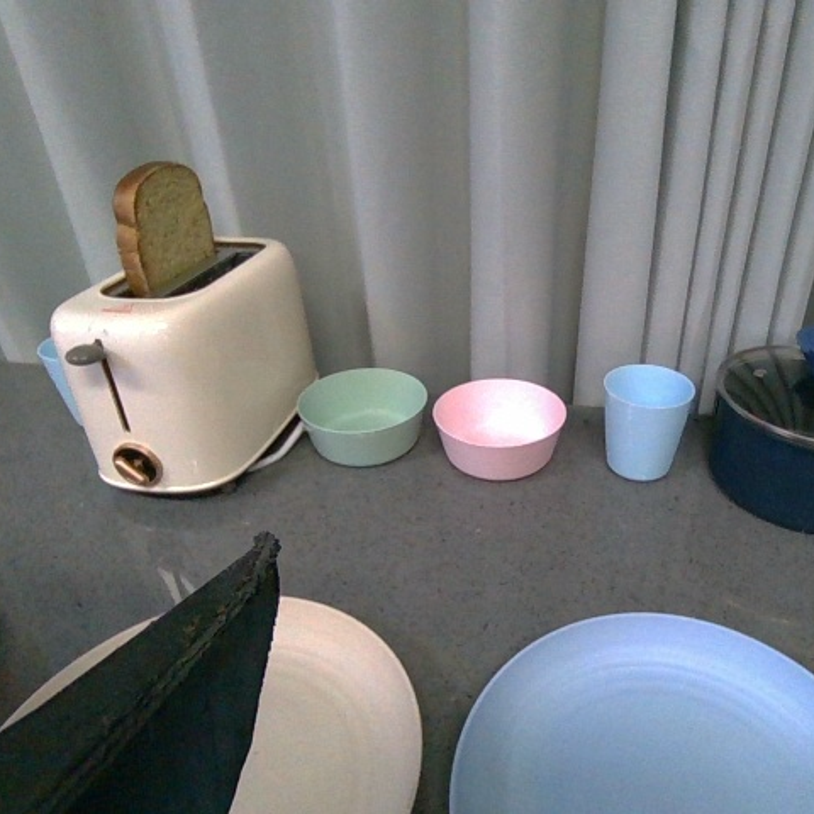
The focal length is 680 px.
The fingertips would come level with the cream plate seen at x=336, y=738 after a forward move of 14.9cm.
Measured along the approach axis, the fingertips are short of the light blue plate seen at x=645, y=713 by 17.2cm.
The lateral shift required before the jaws line up with the cream plate seen at x=336, y=738 is 9.5cm to the left.
